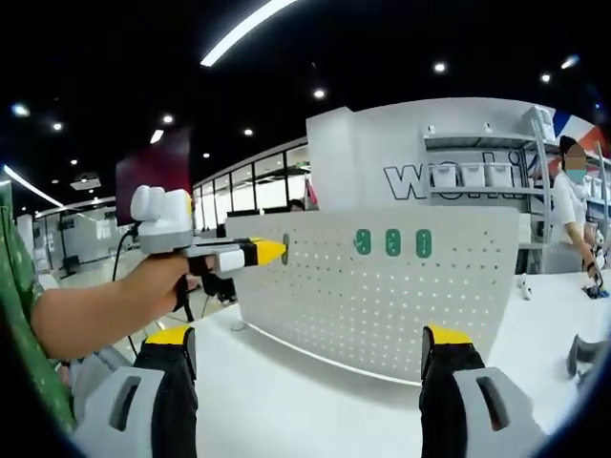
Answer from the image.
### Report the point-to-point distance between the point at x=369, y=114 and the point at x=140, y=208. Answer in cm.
308.9 cm

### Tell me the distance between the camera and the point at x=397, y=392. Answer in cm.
29.6 cm

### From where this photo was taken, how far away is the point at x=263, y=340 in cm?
54.7 cm

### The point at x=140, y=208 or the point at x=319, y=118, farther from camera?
the point at x=319, y=118

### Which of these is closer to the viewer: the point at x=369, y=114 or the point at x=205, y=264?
the point at x=205, y=264

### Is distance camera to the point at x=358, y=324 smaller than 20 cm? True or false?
false

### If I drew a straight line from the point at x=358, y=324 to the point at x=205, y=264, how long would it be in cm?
31.1 cm

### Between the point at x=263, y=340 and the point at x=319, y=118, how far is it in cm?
299.5 cm

